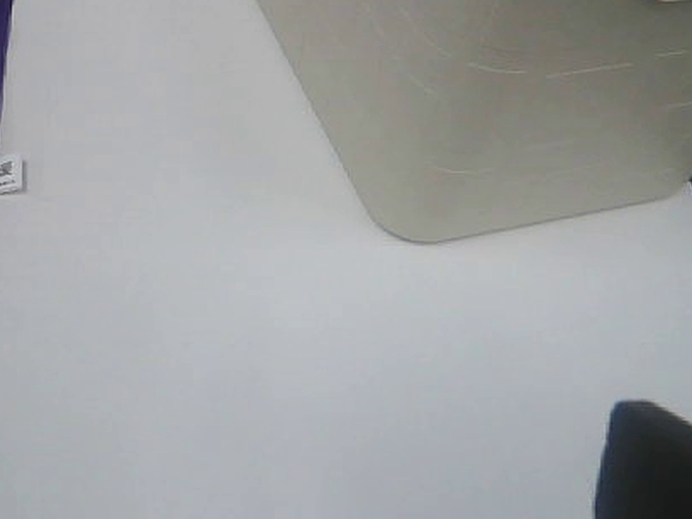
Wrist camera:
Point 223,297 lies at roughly 42.0 cm from the camera.
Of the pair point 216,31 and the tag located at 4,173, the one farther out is point 216,31.
